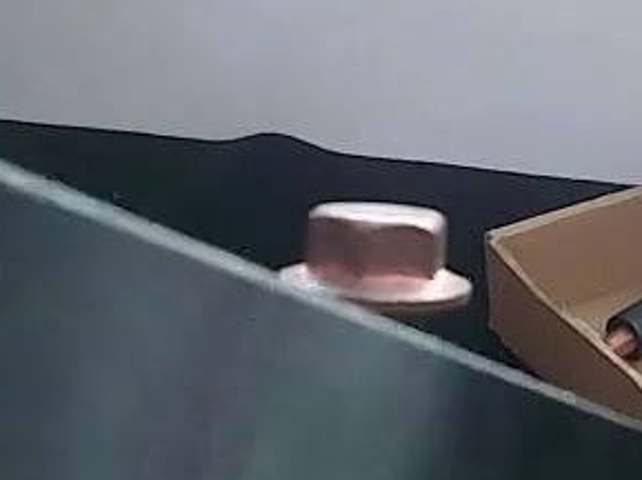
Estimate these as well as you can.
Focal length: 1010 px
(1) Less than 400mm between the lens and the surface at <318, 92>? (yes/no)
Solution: no
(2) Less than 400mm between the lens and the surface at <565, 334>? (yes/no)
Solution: yes
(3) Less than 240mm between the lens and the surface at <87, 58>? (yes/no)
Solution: no
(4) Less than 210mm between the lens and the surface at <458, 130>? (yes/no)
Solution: no
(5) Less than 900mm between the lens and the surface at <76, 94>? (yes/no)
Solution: yes
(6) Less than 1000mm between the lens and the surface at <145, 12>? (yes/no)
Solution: yes
